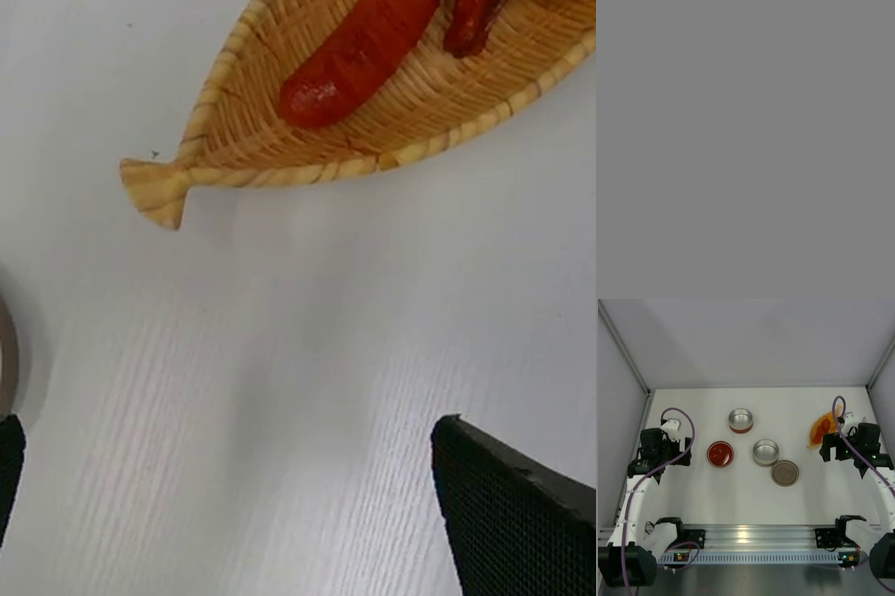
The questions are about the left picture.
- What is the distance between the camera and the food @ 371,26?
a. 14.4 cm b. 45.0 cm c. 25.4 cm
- c
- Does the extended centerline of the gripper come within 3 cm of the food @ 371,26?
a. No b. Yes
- a
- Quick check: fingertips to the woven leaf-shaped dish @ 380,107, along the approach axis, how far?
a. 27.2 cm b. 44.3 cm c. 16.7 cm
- c
